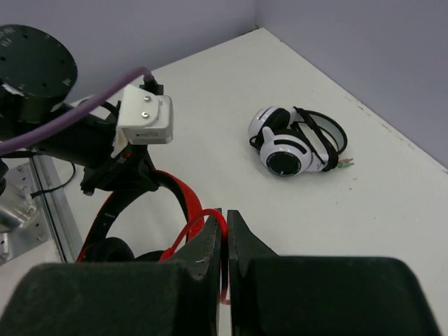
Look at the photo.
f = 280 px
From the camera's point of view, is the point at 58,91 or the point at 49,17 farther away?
The point at 49,17.
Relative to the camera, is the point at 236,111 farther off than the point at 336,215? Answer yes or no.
Yes.
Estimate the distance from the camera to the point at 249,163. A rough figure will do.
58 centimeters.
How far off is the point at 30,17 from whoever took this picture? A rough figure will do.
56 centimeters.
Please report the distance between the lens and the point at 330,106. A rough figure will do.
67 centimeters.
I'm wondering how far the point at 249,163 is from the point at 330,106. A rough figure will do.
27 centimeters.
